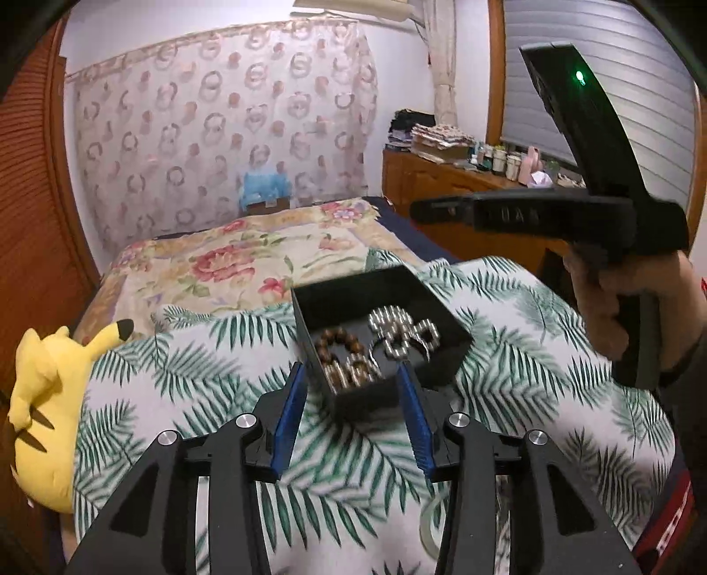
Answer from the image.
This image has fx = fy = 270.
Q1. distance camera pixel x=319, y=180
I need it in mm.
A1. The depth is 1936 mm.

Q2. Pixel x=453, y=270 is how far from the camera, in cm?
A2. Approximately 39.9 cm.

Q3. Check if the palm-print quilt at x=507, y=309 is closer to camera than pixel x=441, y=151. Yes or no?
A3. yes

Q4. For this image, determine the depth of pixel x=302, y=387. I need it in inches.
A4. Depth: 4.4 in.

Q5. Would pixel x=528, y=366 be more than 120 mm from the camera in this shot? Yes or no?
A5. yes

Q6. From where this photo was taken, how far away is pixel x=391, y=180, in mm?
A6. The depth is 2053 mm.

